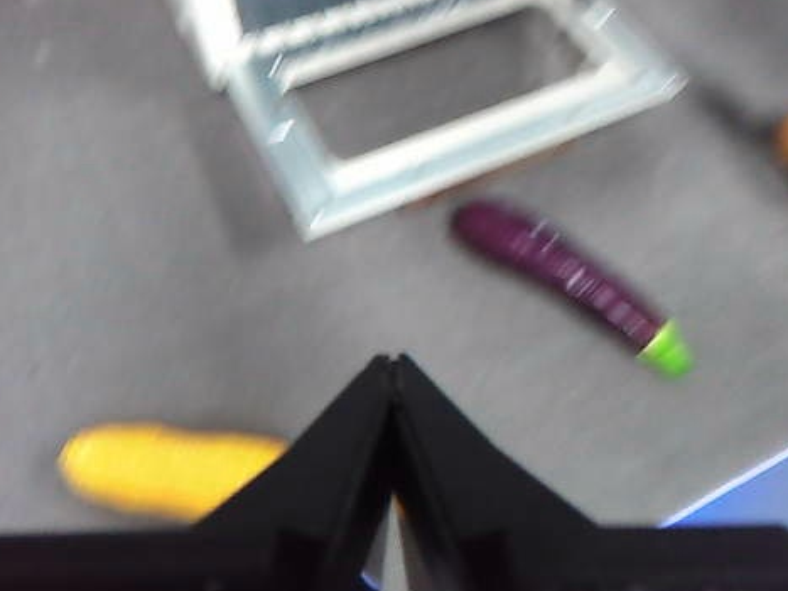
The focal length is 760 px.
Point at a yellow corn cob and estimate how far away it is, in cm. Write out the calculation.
Pixel: (147, 468)
Edge pixels: (164, 515), (174, 430)
Size in the image = √((174 - 164)² + (515 - 430)²) = 86 px
True size ≈ 4.4 cm
Distance from the camera = focal length × true size / size in the image = 760 × 4.4 / 86 = 38.9 cm
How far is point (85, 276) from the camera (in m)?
0.51
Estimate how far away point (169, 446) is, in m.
0.42
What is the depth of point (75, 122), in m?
0.58
